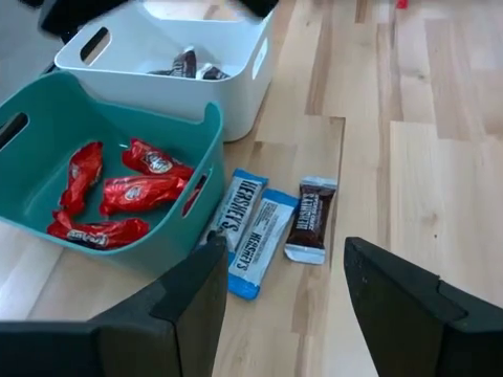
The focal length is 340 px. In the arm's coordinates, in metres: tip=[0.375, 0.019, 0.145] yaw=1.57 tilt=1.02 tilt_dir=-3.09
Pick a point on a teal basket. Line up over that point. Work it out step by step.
Teal basket: pixel (5, 179)
Spot straight below the gripper: (292, 358)
Offset right in the image ≈ -0.246 m
Offset up in the image ≈ 0.143 m
Image right, in the arm's axes = (cos(yaw), sin(yaw)) = (cos(1.57), sin(1.57)) = (0.001, 1.000)
Image up, in the arm's axes = (-sin(yaw), cos(yaw)) = (-1.000, 0.001)
Move = offset right × image right + offset up × image up = -0.246 × (0.001, 1.000) + 0.143 × (-1.000, 0.001) = (-0.143, -0.246) m
Goal = tip + move = (0.375, 0.019) + (-0.143, -0.246) = (0.232, -0.227) m
Length of the move = √((-0.143)² + (-0.246)²) = 0.285 m
Already lined up (within 0.02 m)? 0.285 ≥ 0.02, so no
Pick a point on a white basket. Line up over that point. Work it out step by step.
White basket: pixel (150, 40)
Spot straight below the gripper: (292, 358)
Offset right in the image ≈ -0.150 m
Offset up in the image ≈ 0.350 m
Image right, in the arm's axes = (cos(yaw), sin(yaw)) = (cos(1.57), sin(1.57)) = (0.001, 1.000)
Image up, in the arm's axes = (-sin(yaw), cos(yaw)) = (-1.000, 0.001)
Move = offset right × image right + offset up × image up = -0.150 × (0.001, 1.000) + 0.350 × (-1.000, 0.001) = (-0.350, -0.150) m
Goal = tip + move = (0.375, 0.019) + (-0.350, -0.150) = (0.025, -0.131) m
Length of the move = √((-0.350)² + (-0.150)²) = 0.381 m
Already lined up (within 0.02 m)? 0.381 ≥ 0.02, so no
